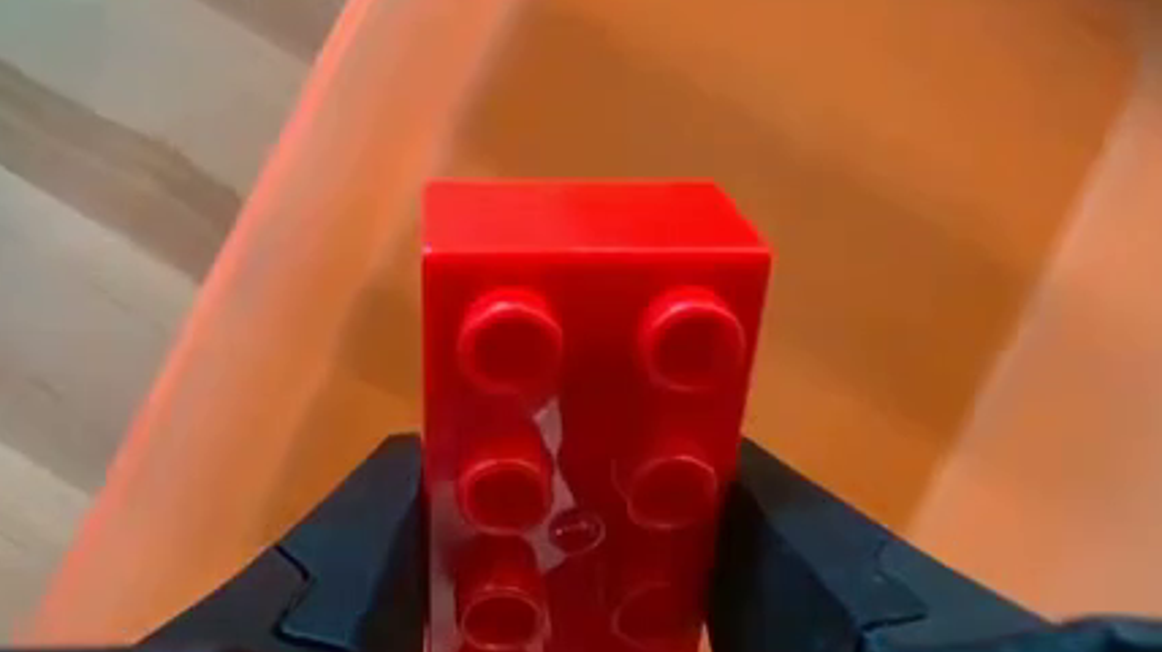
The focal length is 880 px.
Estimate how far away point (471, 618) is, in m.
0.09
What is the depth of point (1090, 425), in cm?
15.8
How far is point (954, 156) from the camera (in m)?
0.16
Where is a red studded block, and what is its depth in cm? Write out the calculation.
Pixel: (595, 278)
Opposite edges: (427, 464), (731, 464)
Apparent span = 731 - 427 = 304 px
Real span ≈ 2.8 cm
Distance = focal length · real span / apparent span = 880 · 2.8 / 304 = 8.1 cm
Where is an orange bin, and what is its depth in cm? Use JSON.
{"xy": [799, 17], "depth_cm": 15.7}
